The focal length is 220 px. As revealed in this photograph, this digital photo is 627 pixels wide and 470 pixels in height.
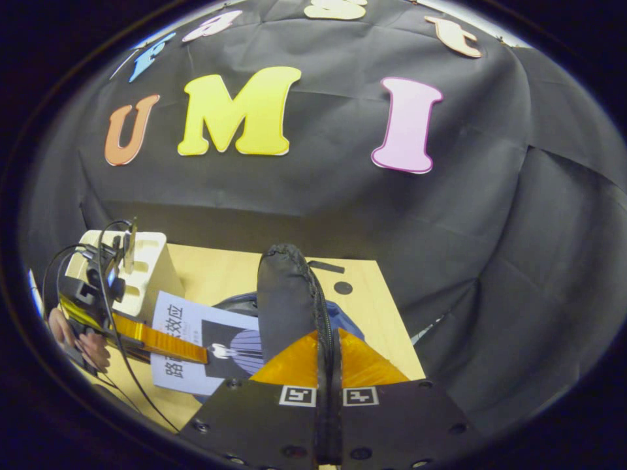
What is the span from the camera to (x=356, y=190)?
57.3cm

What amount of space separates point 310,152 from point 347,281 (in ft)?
1.45

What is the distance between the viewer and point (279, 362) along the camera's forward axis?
90 mm

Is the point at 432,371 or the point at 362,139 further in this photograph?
the point at 432,371

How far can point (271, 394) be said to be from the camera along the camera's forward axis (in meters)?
0.06

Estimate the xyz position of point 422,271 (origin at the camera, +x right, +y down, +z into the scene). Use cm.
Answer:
(39.4, 14.4, 69.9)

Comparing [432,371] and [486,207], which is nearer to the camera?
[486,207]

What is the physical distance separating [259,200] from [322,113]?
0.32 meters

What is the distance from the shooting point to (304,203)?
60.6 centimetres

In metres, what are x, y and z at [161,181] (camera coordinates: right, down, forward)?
(-0.522, -0.225, 0.583)

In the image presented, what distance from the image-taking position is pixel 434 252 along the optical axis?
650mm

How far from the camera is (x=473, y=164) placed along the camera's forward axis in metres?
0.48

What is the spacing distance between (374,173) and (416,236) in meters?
0.27

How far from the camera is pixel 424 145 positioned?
478mm

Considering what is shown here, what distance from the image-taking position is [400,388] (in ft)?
0.19

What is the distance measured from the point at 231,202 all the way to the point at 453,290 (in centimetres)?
89.3

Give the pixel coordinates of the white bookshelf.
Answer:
(142,267)

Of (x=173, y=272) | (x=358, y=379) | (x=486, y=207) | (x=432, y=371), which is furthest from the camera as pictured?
(x=432, y=371)
